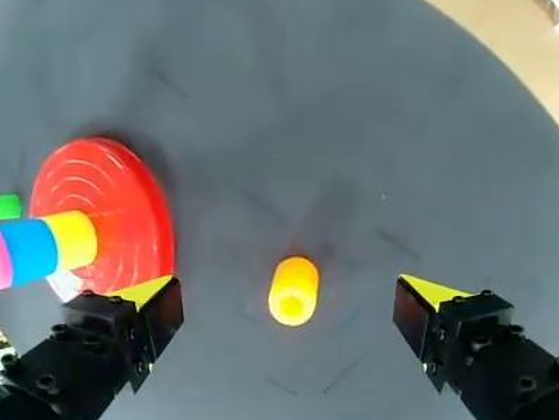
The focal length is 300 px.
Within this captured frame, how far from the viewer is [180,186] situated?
0.738 ft

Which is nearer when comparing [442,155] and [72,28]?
[442,155]

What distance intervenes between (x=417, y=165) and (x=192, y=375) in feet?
0.879

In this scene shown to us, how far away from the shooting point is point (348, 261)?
213mm

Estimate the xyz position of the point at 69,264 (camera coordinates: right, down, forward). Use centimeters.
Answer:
(-16.3, 4.7, 18.8)

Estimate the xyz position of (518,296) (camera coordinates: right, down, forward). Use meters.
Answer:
(0.210, 0.086, 0.195)

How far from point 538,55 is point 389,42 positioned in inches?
46.35

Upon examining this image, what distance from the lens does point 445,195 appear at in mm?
197

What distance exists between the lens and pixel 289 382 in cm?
23.2

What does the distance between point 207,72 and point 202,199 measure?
0.327 feet

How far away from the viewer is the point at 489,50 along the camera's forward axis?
17.7 cm

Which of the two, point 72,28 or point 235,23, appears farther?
point 72,28

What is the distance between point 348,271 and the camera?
21.4cm

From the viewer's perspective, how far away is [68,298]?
9.04 inches

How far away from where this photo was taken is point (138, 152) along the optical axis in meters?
0.227

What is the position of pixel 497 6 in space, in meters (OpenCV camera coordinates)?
(0.855, -0.777, 0.720)

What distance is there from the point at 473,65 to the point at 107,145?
1.018 feet

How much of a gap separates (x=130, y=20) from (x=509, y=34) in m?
1.245

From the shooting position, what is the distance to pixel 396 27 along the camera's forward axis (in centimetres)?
18.7

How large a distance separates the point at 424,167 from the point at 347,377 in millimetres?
185

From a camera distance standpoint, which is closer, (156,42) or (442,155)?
(442,155)
